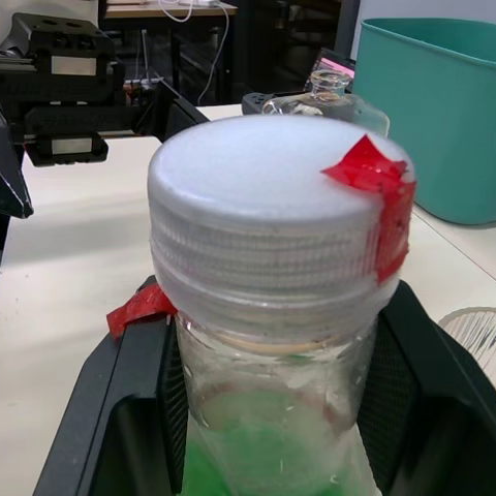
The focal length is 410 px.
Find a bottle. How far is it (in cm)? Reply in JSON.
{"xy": [315, 289], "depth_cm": 5.3}
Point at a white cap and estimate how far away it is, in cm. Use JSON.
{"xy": [241, 283], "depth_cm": 5.3}
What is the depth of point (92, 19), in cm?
16.6
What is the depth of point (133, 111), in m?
0.176
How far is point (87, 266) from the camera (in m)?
0.326
